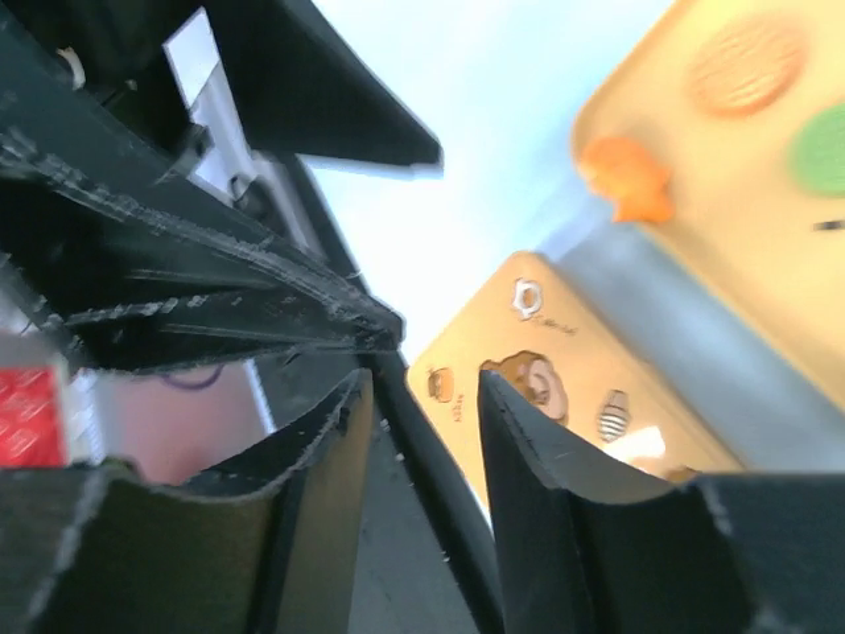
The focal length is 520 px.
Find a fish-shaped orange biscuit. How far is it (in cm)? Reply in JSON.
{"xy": [621, 171], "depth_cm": 28.9}
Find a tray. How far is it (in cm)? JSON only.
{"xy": [741, 231], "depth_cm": 26.8}
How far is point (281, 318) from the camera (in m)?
0.132
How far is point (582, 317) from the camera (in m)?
0.264
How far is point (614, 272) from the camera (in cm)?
30.9
